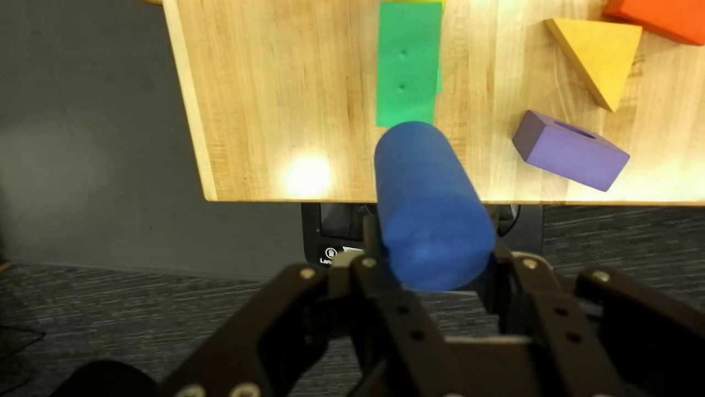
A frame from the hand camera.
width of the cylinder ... 3.9 cm.
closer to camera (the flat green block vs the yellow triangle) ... The flat green block.
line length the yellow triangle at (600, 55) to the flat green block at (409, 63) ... 21.3 cm.
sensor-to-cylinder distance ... 13.8 cm.
